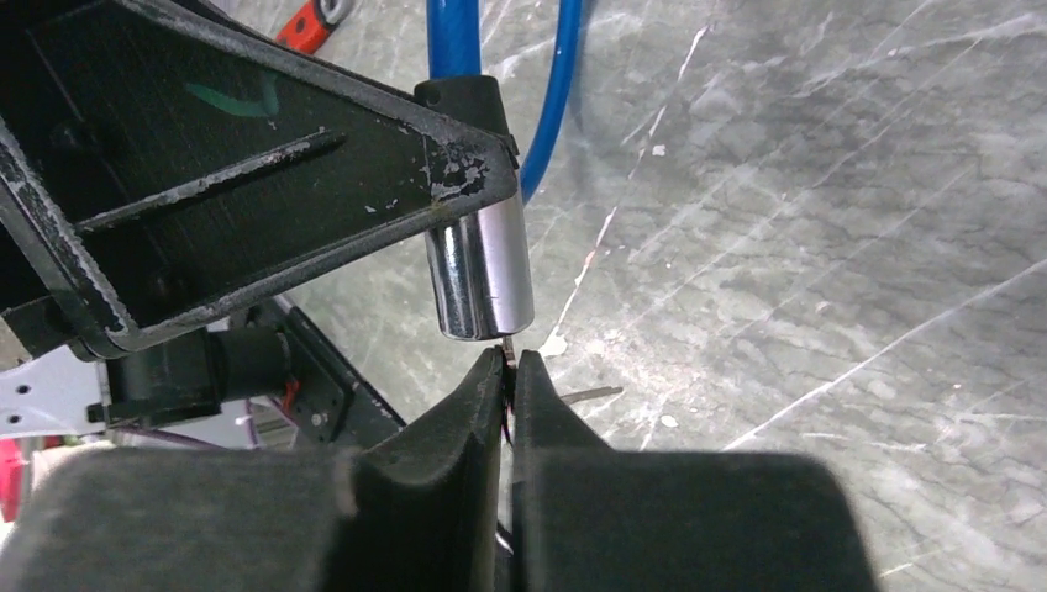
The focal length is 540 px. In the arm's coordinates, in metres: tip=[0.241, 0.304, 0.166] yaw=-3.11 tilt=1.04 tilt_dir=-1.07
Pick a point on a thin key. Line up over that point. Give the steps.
Thin key: pixel (508, 355)
Where the gripper would land: (707, 331)
Error right in the image ≈ 0.007 m, ignoring height (the point only appears left of the landing spot because of the viewpoint)
Error up in the image ≈ 0.003 m
Image right, in the arm's axes = (cos(yaw), sin(yaw)) = (cos(-3.11), sin(-3.11)) = (-1.000, -0.032)
Image up, in the arm's axes = (-sin(yaw), cos(yaw)) = (0.032, -1.000)
Move = error right * image right + error up * image up = 0.007 * (-1.000, -0.032) + 0.003 * (0.032, -1.000) = (-0.007, -0.003) m
Goal = tip + move = (0.241, 0.304) + (-0.007, -0.003) = (0.234, 0.301) m
Length of the move = sqrt((-0.007)^2 + (-0.003)^2) = 0.008 m
Lined up before the move (within 0.02 m)? 0.008 < 0.02, so yes
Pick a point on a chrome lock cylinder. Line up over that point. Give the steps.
Chrome lock cylinder: pixel (479, 278)
Where the gripper would land: (707, 331)
Error right in the image ≈ 0.011 m, ignoring height (the point only appears left of the landing spot because of the viewpoint)
Error up in the image ≈ 0.023 m
Image right, in the arm's axes = (cos(yaw), sin(yaw)) = (cos(-3.11), sin(-3.11)) = (-1.000, -0.032)
Image up, in the arm's axes = (-sin(yaw), cos(yaw)) = (0.032, -1.000)
Move = error right * image right + error up * image up = 0.011 * (-1.000, -0.032) + 0.023 * (0.032, -1.000) = (-0.010, -0.023) m
Goal = tip + move = (0.241, 0.304) + (-0.010, -0.023) = (0.231, 0.281) m
Length of the move = sqrt((-0.010)^2 + (-0.023)^2) = 0.025 m
Lined up before the move (within 0.02 m)? 0.025 >= 0.02, so no
